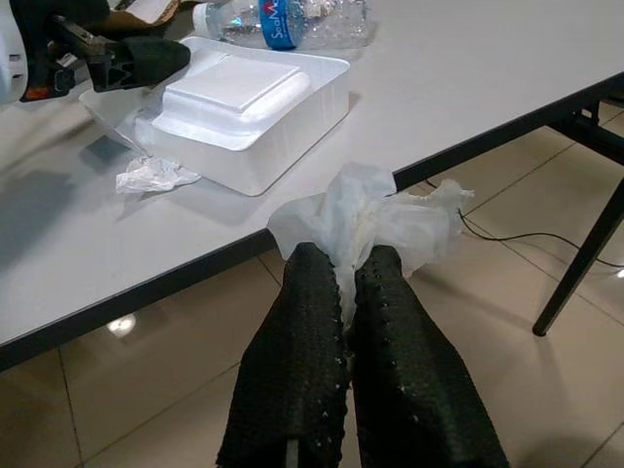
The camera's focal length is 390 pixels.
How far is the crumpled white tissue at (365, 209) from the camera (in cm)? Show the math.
Actual size ~ 2.9 cm
Edges: (338, 173), (413, 271)
Apparent size = sqrt((413 - 338)**2 + (271 - 173)**2) = 123 px
Distance = focal length * actual size / apparent size = 390 * 2.9 / 123 = 9.2 cm
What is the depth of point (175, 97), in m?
0.238
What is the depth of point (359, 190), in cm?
9.2
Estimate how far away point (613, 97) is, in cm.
26.8
